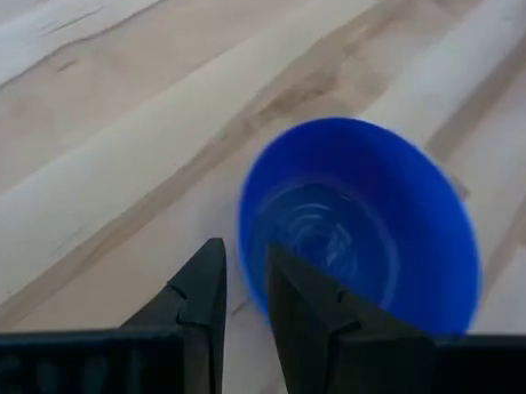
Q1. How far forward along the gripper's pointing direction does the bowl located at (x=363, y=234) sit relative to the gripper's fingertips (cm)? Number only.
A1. 9.4

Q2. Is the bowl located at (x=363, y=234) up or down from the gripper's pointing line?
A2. down

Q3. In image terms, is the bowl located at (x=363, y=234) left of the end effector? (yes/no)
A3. no

